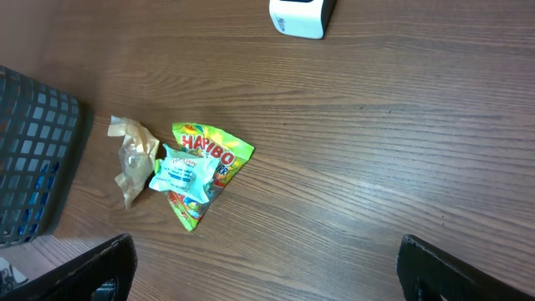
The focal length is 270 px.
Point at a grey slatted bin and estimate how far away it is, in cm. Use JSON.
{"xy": [45, 119], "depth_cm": 53.2}
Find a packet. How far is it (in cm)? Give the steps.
Position in the image: (185, 170)
Edge pixels: (179, 192), (190, 154)
Span in the image = √((190 − 179)² + (192 − 154)²) = 40 px
Actual span ≈ 6.2 cm
Distance = focal length × actual span / span in the image = 270 × 6.2 / 40 = 41.9 cm
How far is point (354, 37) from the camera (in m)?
0.428
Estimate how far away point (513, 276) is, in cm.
30.1
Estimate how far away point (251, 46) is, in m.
0.508
